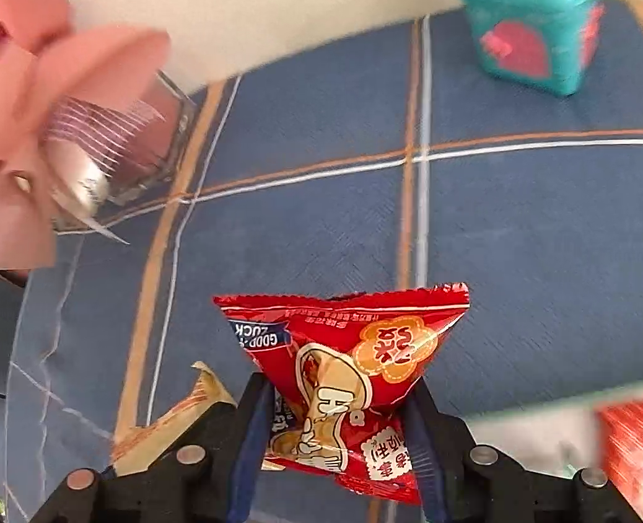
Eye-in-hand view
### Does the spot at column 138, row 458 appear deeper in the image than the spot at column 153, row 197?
No

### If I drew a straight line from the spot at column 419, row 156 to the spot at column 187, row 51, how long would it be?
0.287 m

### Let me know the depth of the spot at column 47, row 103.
0.176 m

